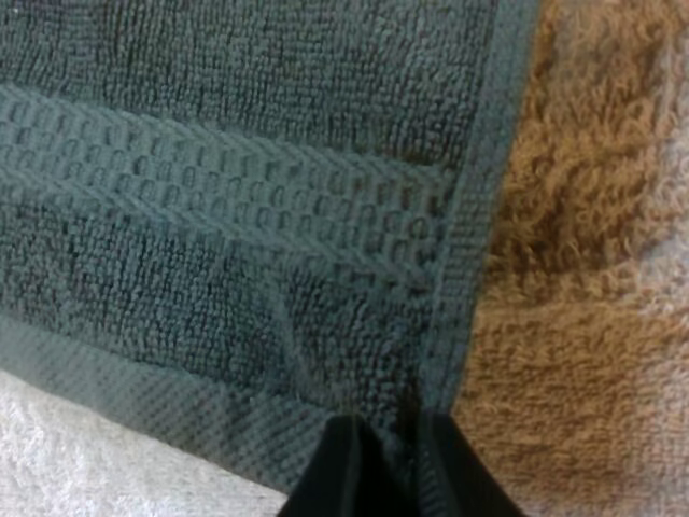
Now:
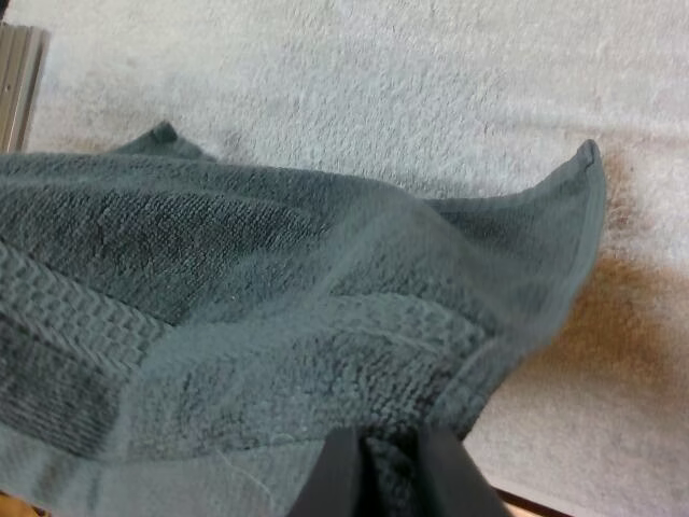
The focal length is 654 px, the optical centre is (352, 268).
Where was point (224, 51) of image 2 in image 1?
out of view
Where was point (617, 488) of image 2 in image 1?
out of view
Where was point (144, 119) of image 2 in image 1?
out of view
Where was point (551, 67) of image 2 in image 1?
out of view
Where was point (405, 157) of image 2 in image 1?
out of view
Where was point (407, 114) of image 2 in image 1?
out of view
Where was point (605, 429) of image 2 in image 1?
out of view
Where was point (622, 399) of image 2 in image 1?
out of view
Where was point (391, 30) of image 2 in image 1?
out of view
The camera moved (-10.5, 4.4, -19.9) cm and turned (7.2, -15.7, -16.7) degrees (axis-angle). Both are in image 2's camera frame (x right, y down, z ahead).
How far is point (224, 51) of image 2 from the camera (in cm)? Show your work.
In image 1: out of view, so can't triangulate
Depth by eye: about 49.8 cm
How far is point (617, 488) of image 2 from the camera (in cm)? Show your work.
In image 1: out of view, so can't triangulate
Depth by eye: about 35.5 cm
